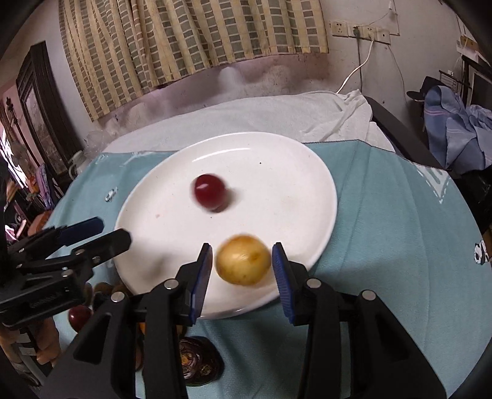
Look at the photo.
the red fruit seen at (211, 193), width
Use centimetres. The red fruit seen at (211, 193): about 3.4 cm.
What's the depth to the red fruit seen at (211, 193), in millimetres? 187 mm or so.
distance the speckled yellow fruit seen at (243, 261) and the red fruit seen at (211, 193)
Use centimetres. They're about 8.8 cm apart.
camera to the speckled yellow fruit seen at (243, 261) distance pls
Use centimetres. Roughly 12.0 cm from the viewpoint.
